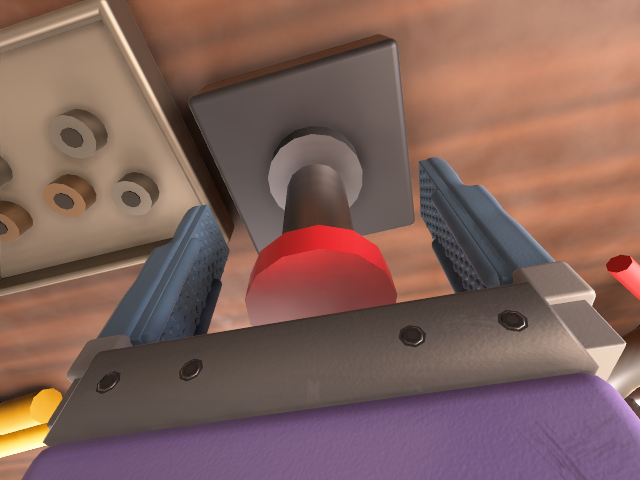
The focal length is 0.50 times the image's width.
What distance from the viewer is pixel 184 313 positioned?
11.3 centimetres

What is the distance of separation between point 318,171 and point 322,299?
0.242 feet

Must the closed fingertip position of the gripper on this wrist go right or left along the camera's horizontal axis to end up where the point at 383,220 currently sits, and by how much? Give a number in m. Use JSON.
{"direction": "right", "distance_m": 0.043}

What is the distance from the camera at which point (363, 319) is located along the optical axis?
0.065 m

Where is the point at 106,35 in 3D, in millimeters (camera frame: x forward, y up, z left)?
(177, 110, 115)

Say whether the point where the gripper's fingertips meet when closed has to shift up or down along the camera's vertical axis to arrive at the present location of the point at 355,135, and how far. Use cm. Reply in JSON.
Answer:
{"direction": "up", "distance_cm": 4.3}

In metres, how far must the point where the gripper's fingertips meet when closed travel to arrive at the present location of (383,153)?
0.061

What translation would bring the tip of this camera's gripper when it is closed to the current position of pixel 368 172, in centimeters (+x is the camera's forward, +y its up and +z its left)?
(4.0, 2.5, -3.0)

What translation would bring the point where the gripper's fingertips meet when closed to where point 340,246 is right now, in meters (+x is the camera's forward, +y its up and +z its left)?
(-0.060, -0.016, -0.007)

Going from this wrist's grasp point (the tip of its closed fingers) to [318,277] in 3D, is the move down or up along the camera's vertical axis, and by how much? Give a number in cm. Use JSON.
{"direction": "down", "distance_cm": 2.5}

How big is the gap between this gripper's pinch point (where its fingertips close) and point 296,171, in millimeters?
34

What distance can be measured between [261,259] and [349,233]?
1.10 inches

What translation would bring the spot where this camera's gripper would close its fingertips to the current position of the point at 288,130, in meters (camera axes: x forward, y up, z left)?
(0.024, 0.045, 0.015)

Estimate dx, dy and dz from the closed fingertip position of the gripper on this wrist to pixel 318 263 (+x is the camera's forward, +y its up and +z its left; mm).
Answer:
(-60, -21, -1)

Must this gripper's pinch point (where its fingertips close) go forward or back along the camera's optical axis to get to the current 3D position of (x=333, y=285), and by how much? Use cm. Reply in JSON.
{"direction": "back", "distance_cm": 5.5}

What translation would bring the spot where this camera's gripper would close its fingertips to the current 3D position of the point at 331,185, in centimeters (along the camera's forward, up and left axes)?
(-0.7, 1.0, -0.7)

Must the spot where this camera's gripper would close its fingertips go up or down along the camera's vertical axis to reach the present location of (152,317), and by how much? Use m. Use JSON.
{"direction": "down", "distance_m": 0.037}

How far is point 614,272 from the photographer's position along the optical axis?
0.230 metres

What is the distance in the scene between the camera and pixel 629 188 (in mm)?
248

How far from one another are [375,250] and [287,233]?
0.091 ft
